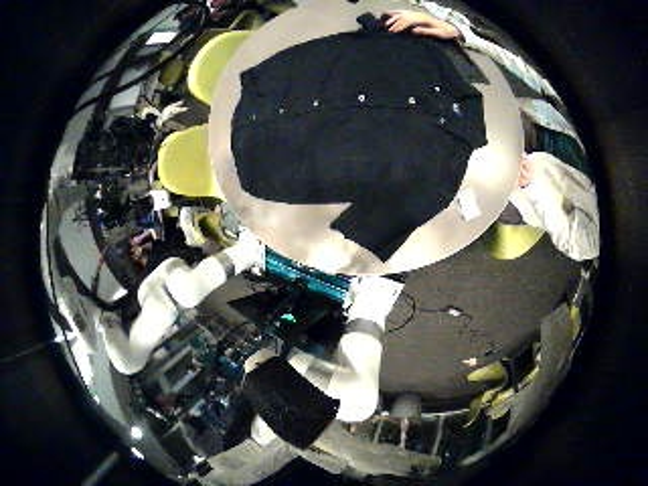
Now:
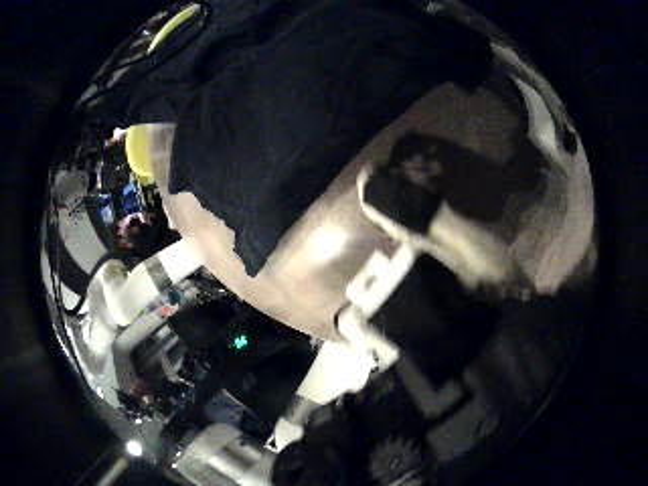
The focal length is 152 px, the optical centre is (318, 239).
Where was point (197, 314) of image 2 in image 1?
[250, 300]
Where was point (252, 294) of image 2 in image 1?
[322, 259]
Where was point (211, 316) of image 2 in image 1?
[262, 301]
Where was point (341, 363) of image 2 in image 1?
[368, 300]
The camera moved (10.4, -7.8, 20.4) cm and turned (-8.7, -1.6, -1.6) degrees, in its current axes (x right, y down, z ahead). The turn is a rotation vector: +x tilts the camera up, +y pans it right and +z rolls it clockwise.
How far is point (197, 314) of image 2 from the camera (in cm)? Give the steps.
Same point in image 1: (250, 300)
Lens distortion: too large to triangulate
Depth ≈ 32.8 cm
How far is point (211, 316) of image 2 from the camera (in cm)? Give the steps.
Same point in image 1: (262, 301)
Lens distortion: too large to triangulate
Depth ≈ 34.4 cm
